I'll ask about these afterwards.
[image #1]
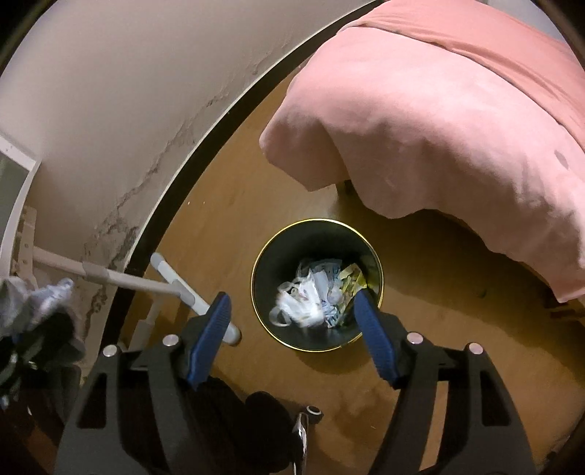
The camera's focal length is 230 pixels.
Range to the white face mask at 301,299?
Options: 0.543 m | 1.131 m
0.543 m
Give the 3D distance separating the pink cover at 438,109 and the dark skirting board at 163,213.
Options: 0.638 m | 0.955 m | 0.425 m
0.955 m
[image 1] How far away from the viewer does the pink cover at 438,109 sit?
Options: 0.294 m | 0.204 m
0.204 m
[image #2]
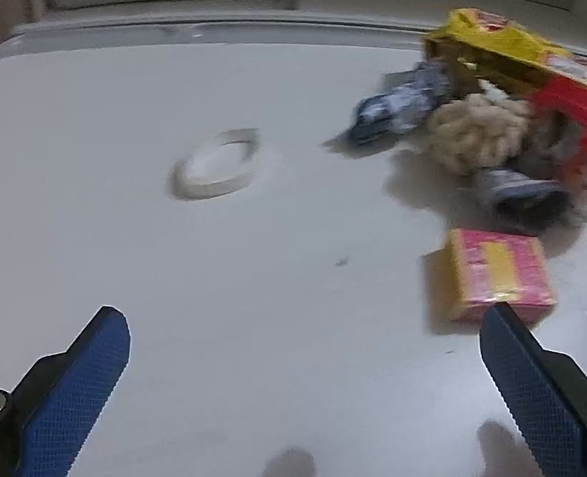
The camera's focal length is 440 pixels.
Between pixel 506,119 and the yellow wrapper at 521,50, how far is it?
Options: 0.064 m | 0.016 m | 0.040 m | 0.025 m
0.064 m
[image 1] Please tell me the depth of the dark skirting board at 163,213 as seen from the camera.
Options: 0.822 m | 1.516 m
0.822 m
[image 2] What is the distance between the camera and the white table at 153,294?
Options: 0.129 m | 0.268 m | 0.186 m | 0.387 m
0.186 m
